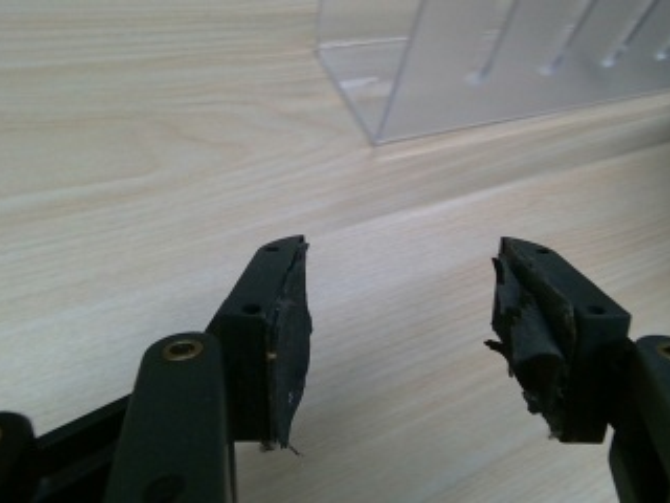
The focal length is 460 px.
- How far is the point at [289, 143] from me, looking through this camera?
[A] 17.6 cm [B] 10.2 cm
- A
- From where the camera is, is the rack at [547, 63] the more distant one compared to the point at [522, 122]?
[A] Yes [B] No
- B
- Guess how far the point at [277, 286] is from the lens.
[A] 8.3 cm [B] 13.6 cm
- A
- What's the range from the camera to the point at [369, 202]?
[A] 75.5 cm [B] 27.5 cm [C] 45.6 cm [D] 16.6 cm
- D
